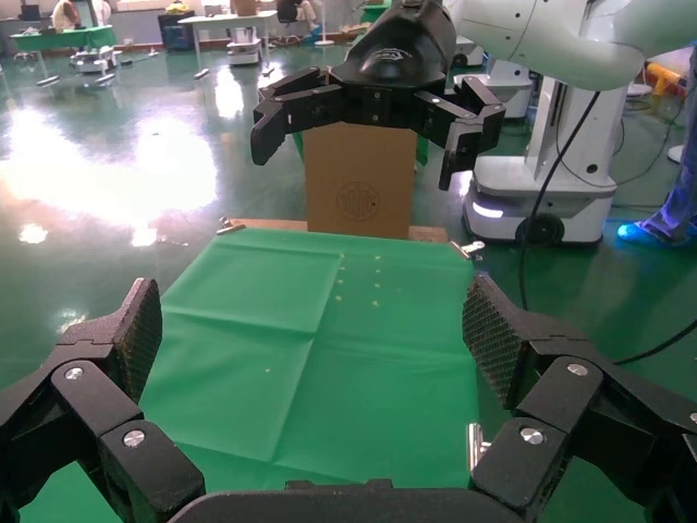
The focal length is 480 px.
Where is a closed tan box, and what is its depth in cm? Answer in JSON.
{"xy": [359, 180], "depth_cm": 175.0}
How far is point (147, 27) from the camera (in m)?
5.92
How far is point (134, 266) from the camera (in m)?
2.40
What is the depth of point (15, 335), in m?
2.00
